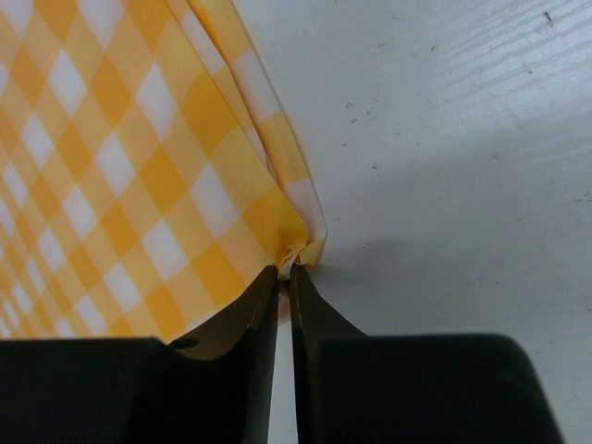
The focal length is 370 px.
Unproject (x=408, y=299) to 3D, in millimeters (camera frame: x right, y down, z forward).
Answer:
(38, 26, 126)

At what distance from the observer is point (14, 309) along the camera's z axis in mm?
335

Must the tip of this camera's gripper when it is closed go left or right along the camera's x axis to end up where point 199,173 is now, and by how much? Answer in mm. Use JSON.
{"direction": "left", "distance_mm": 38}

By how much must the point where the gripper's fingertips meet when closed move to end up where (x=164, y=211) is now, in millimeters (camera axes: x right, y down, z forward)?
(-61, -26, 33)

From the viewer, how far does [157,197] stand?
0.182 m

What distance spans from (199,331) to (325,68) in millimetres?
89

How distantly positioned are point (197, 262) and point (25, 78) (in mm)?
163

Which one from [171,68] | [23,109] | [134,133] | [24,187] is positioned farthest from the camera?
[24,187]

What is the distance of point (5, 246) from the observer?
0.998ft

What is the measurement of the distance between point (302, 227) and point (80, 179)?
0.156 meters

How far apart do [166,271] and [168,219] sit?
30 millimetres

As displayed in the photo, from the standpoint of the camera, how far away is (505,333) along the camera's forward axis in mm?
111

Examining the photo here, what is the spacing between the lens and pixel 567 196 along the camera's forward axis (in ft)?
0.311

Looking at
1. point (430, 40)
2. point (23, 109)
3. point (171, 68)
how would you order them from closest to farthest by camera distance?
point (430, 40) → point (171, 68) → point (23, 109)

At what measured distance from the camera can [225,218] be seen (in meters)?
0.160

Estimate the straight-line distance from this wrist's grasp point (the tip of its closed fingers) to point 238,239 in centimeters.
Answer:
2.7

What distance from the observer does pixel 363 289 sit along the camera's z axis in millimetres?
134

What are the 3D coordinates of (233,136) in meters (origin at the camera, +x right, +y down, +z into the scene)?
(-0.026, -0.035, 0.146)

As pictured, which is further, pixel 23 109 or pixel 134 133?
pixel 23 109

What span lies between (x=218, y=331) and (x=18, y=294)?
1.089ft

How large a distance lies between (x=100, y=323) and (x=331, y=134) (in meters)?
0.218

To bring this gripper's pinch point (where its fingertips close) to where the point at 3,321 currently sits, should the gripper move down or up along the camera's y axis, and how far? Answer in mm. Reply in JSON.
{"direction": "down", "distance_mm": 78}

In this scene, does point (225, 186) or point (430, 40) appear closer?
point (430, 40)

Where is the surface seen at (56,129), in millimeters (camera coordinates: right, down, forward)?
(-145, -57, 217)

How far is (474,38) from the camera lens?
0.317 feet

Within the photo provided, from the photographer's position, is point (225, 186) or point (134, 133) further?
point (134, 133)

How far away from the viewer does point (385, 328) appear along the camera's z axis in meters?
0.134
